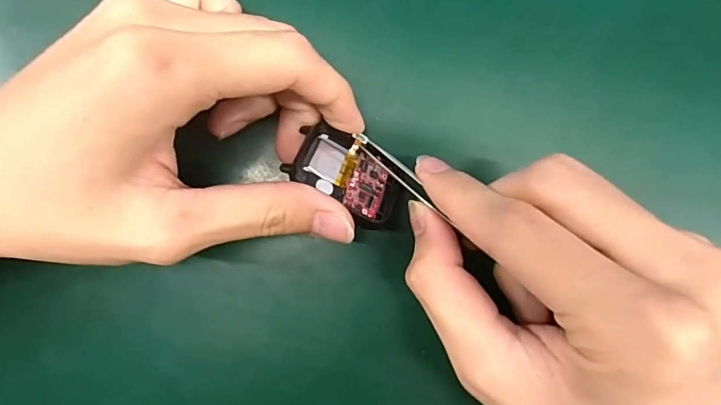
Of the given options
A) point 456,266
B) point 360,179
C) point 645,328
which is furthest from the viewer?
point 360,179

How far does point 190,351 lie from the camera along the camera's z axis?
203 millimetres

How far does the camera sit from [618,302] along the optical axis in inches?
4.78

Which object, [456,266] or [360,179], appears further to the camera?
[360,179]

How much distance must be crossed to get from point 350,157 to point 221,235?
0.207 ft

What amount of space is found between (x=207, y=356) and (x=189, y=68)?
0.13 m

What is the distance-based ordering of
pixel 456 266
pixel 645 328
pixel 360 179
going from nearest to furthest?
pixel 645 328 → pixel 456 266 → pixel 360 179

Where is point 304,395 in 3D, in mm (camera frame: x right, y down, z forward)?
(-25, 84, 201)

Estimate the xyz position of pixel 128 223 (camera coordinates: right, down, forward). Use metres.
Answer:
(-0.074, 0.007, 0.145)

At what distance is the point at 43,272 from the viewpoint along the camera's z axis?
0.652 feet

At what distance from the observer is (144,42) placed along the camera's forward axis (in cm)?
12.5

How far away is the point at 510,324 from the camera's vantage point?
0.16 m

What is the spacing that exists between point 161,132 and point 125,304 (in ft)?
0.33

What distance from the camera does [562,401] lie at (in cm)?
14.2

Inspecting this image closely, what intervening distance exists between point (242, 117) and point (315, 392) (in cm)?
12.2

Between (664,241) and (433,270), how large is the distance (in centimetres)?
6.9

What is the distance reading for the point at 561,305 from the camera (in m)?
0.13

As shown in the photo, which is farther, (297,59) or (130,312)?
(130,312)

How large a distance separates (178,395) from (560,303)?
0.540ft

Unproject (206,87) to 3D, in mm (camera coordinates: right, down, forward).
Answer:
(-46, -34, 137)

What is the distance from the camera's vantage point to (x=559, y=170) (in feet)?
0.48

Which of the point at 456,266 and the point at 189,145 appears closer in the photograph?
the point at 456,266

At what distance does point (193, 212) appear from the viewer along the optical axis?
0.497 feet
